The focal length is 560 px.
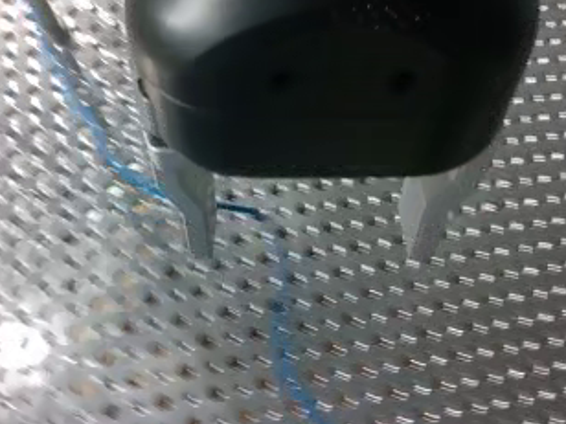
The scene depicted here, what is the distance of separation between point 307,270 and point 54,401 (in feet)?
0.520

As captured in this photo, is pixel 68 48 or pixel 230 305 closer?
pixel 230 305

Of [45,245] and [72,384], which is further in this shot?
[45,245]

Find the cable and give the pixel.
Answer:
[282,311]

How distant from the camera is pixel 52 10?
353 mm

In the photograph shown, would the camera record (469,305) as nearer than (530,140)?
Yes

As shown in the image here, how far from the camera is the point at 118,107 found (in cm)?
35.7

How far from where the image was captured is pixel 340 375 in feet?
1.040

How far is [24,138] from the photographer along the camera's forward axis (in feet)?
1.132

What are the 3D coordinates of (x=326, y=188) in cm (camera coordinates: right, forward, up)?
(2.7, 35.3, 1.5)

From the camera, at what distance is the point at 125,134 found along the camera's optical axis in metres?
0.352

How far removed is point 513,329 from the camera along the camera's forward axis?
13.04 inches

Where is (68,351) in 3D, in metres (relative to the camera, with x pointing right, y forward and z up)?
(-0.119, 0.307, -0.078)

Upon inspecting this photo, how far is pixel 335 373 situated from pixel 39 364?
0.542 ft

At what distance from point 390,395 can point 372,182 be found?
12.9cm

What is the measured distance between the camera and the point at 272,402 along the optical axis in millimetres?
306

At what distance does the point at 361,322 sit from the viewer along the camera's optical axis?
0.326 m

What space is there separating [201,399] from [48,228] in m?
0.135
